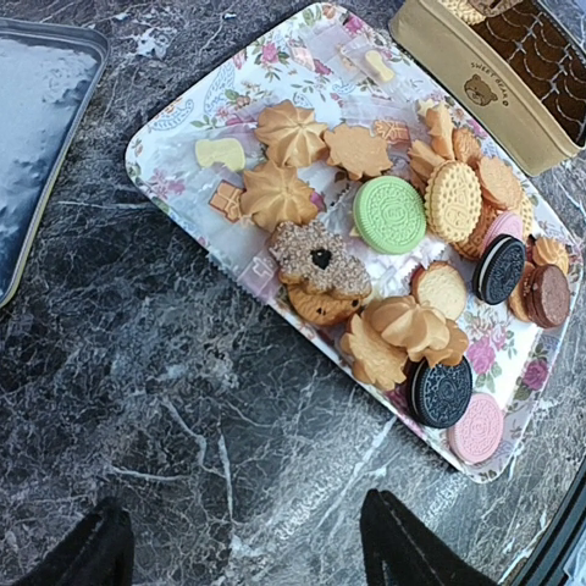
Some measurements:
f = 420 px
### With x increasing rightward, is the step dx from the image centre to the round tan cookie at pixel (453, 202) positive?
yes

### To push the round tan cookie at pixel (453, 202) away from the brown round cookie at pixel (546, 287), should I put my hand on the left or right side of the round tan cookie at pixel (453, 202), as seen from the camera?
right

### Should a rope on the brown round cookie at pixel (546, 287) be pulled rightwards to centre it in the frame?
no

